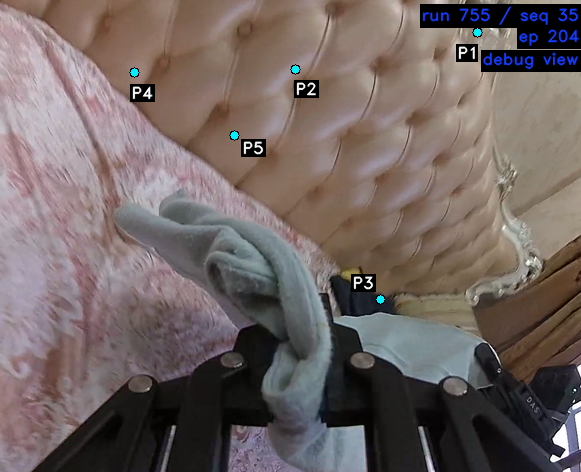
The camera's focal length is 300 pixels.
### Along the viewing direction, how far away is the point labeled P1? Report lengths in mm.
Around 568 mm.

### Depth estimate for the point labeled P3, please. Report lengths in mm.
Around 791 mm.

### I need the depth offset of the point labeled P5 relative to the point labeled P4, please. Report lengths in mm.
Around 128 mm.

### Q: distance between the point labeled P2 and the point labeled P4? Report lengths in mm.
Around 285 mm.

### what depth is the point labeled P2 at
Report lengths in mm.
Around 474 mm.

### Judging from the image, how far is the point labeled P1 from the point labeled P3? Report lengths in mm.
Around 808 mm.

